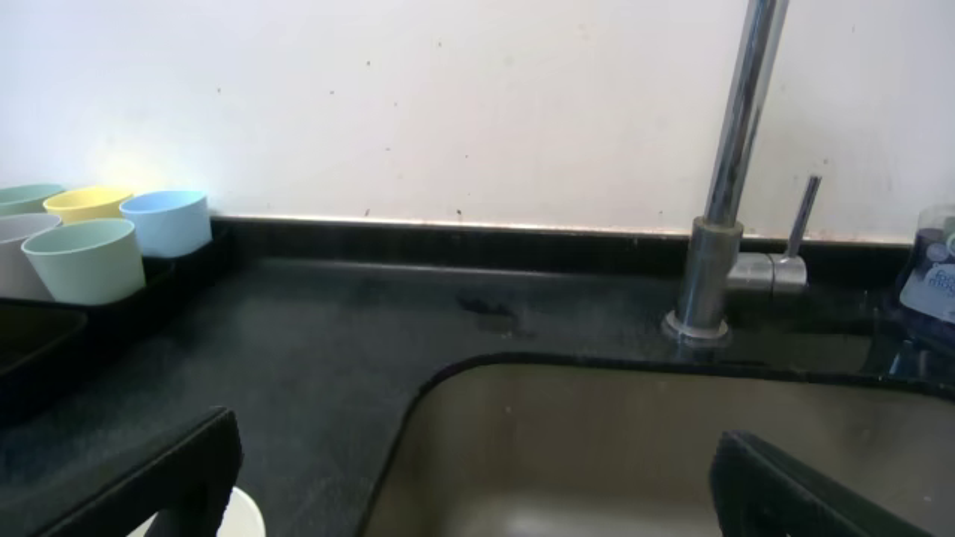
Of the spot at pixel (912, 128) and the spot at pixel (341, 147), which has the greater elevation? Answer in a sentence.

Of the spot at pixel (912, 128) and the spot at pixel (341, 147), the spot at pixel (912, 128) is higher.

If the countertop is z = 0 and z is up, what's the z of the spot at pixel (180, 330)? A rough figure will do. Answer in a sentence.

The spot at pixel (180, 330) is 0 millimetres above the countertop.

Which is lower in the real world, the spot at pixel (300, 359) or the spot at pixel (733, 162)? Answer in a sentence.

Of the spot at pixel (300, 359) and the spot at pixel (733, 162), the spot at pixel (300, 359) is lower.

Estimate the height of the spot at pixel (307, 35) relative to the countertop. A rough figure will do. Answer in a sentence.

The spot at pixel (307, 35) is 228 millimetres above the countertop.

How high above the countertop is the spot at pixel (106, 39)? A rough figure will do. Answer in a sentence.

Relative to the countertop, the height of the spot at pixel (106, 39) is 228 millimetres.

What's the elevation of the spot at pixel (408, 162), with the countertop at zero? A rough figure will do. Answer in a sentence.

Relative to the countertop, the height of the spot at pixel (408, 162) is 111 millimetres.

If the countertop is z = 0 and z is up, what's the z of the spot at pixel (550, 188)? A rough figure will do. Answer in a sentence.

The spot at pixel (550, 188) is 88 millimetres above the countertop.

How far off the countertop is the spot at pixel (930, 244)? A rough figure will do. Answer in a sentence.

Relative to the countertop, the height of the spot at pixel (930, 244) is 73 millimetres.

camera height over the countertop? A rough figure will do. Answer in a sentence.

The lens's height over the countertop is 243 millimetres.

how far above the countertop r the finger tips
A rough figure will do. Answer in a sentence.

The tool tip's height over the countertop is 167 millimetres.

